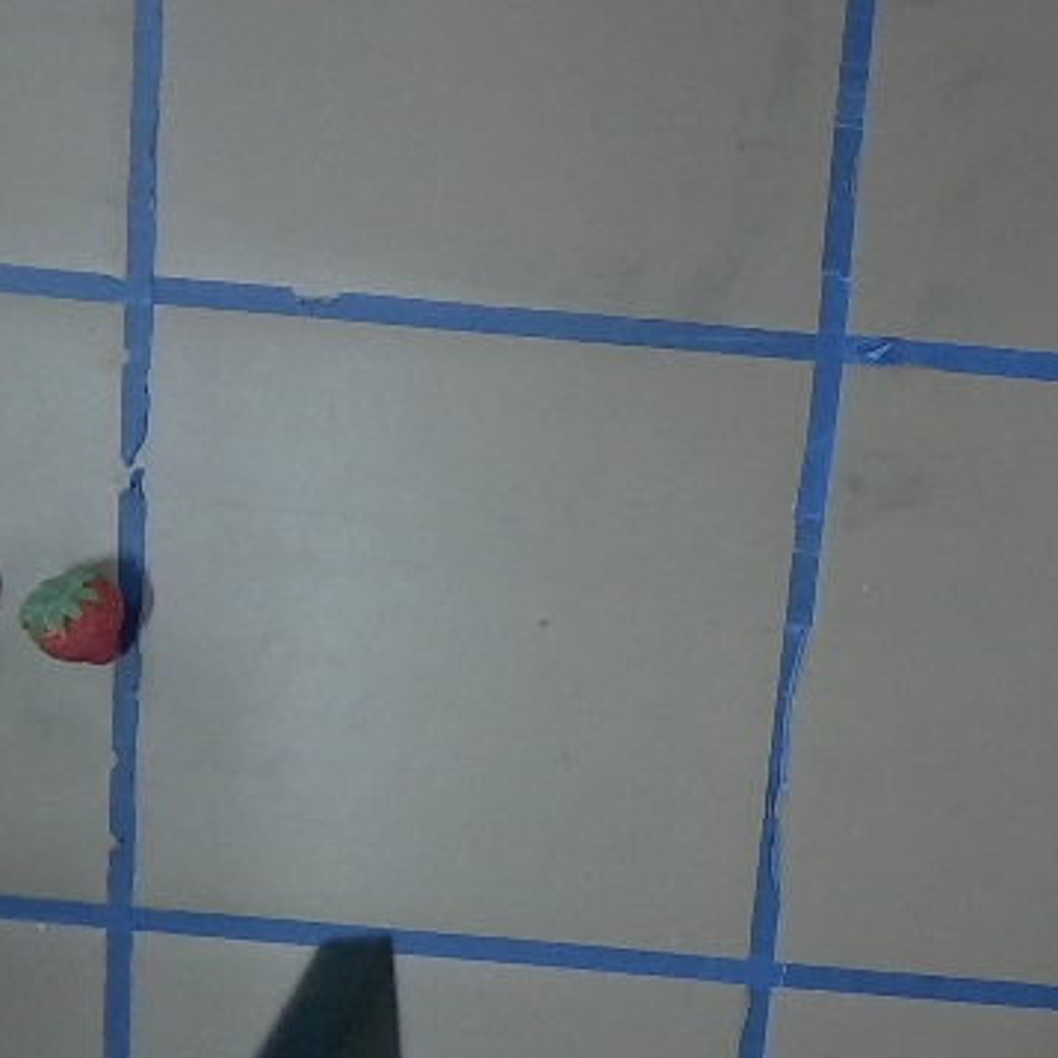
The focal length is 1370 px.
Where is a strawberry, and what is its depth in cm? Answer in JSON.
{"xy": [69, 613], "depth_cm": 47.3}
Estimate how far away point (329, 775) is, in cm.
51.0
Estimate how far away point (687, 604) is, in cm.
49.9
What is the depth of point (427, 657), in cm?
50.3
